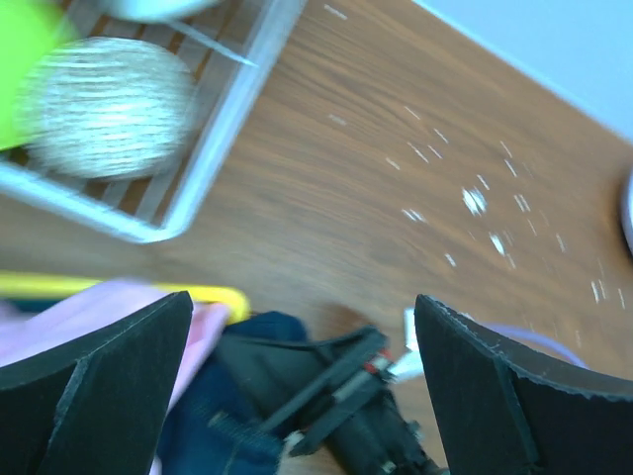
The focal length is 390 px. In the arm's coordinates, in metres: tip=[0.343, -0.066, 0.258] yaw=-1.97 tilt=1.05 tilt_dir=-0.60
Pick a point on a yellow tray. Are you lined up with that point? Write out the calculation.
Yellow tray: at (21, 286)
Where the gripper would land if lowered straight down: (238, 305)
Error right in the picture ≈ -0.149 m
Error up in the picture ≈ 0.012 m
Picture right, in the arm's axes = (cos(yaw), sin(yaw)) = (cos(-1.97), sin(-1.97)) = (-0.389, -0.921)
Picture up, in the arm's axes = (-sin(yaw), cos(yaw)) = (0.921, -0.389)
Move = error right × picture right + error up × picture up = -0.149 × (-0.389, -0.921) + 0.012 × (0.921, -0.389) = (0.069, 0.133) m
Goal = tip + move = (0.343, -0.066) + (0.069, 0.133) = (0.412, 0.067) m
Length of the move = √(0.069² + 0.133²) = 0.150 m
Lined up (within 0.02 m)? 0.150 ≥ 0.02, so no
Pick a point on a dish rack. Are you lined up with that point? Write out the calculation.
Dish rack: at (150, 210)
Where the gripper would land if lowered straight down: (238, 305)
Error right in the picture ≈ -0.076 m
Error up in the picture ≈ 0.087 m
Picture right, in the arm's axes = (cos(yaw), sin(yaw)) = (cos(-1.97), sin(-1.97)) = (-0.389, -0.921)
Picture up, in the arm's axes = (-sin(yaw), cos(yaw)) = (0.921, -0.389)
Move = error right × picture right + error up × picture up = -0.076 × (-0.389, -0.921) + 0.087 × (0.921, -0.389) = (0.110, 0.036) m
Goal = tip + move = (0.343, -0.066) + (0.110, 0.036) = (0.453, -0.030) m
Length of the move = √(0.110² + 0.036²) = 0.116 m
Lined up (within 0.02 m)? 0.116 ≥ 0.02, so no
